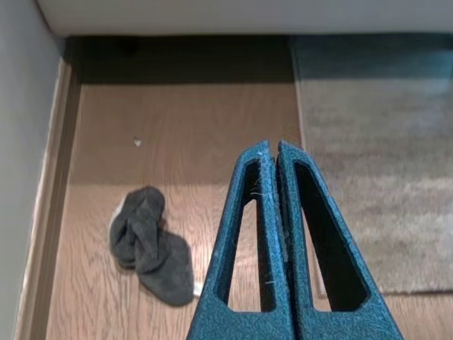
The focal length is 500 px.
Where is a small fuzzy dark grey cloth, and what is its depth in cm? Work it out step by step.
Location: (151, 251)
Endpoints: (124, 198), (177, 305)
Apparent size = √((177 − 124)² + (305 − 198)²) = 119 px
Actual size ≈ 17.6 cm
Distance = focal length × actual size / apparent size = 500 × 17.6 / 119 = 73.9 cm
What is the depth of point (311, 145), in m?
0.851
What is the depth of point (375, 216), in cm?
79.8
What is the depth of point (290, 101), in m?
0.905
